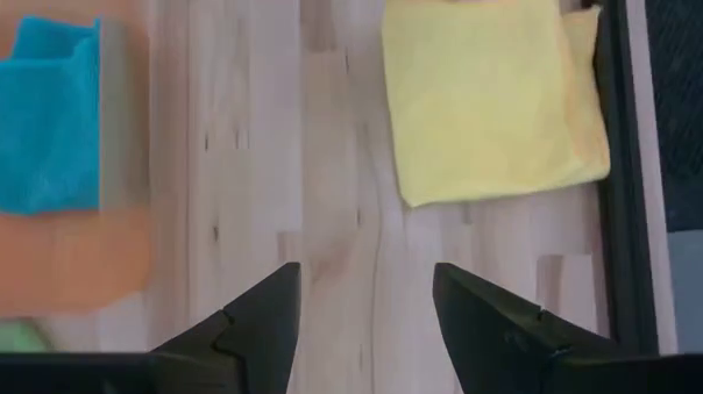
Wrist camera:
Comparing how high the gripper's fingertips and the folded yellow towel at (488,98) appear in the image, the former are lower.
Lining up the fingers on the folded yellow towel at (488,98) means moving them 11cm to the right and 4cm up.
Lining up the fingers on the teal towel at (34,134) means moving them 26cm to the left and 1cm up.
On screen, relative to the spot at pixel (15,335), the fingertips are higher.
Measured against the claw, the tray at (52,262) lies left.
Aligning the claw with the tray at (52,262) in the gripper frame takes 25cm to the left and 10cm down.
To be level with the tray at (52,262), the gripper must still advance 19cm.
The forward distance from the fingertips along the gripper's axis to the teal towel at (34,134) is 22cm.
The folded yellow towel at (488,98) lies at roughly 28cm from the camera.
